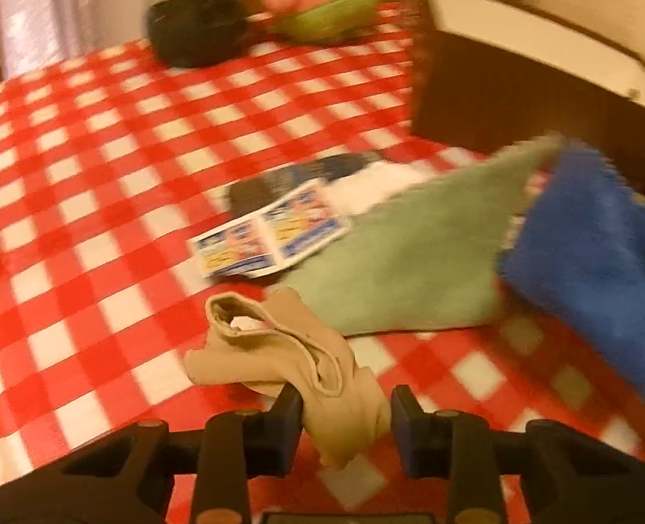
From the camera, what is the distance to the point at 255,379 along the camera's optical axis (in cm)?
15.0

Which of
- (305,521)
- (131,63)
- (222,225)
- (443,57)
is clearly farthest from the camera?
(131,63)

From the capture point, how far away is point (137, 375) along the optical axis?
0.232m

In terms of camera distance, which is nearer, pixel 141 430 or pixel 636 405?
pixel 141 430

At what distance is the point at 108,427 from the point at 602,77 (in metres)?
0.730

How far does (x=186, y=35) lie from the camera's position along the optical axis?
0.420 metres

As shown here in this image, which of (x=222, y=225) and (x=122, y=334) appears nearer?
(x=122, y=334)

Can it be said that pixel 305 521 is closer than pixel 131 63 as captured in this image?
Yes

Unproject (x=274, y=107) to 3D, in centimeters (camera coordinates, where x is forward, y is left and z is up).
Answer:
(42.3, 4.9, 15.4)

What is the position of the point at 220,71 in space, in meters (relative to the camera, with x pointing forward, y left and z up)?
(0.459, 0.116, 0.214)

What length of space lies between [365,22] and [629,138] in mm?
364

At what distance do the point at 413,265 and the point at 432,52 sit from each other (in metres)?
0.223

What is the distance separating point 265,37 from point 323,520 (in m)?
0.580

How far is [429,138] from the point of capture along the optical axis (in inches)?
16.65

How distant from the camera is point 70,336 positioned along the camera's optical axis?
0.788ft

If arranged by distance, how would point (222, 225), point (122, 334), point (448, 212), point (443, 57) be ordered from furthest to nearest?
1. point (443, 57)
2. point (222, 225)
3. point (448, 212)
4. point (122, 334)

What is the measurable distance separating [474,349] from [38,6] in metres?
1.372

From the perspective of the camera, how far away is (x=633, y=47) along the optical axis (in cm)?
49.6

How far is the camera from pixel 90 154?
34.7cm

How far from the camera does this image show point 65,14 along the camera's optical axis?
989 millimetres

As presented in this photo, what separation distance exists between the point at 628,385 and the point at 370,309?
0.693ft

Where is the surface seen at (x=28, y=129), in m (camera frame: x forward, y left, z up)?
(0.359, 0.295, 0.135)

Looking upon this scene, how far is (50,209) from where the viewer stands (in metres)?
0.302
